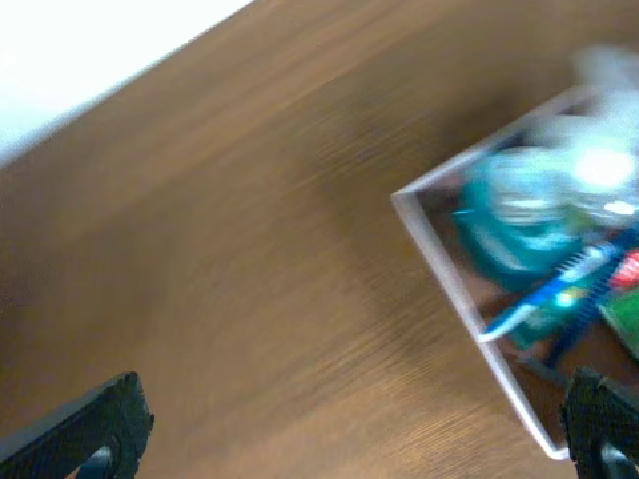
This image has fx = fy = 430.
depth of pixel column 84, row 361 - 17.9 inches
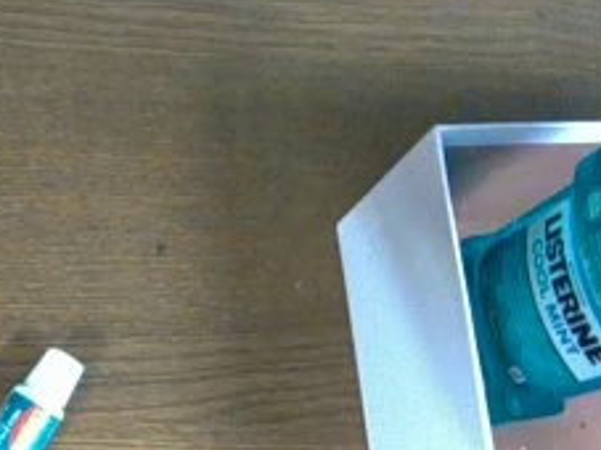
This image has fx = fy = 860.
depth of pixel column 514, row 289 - 12.3 inches
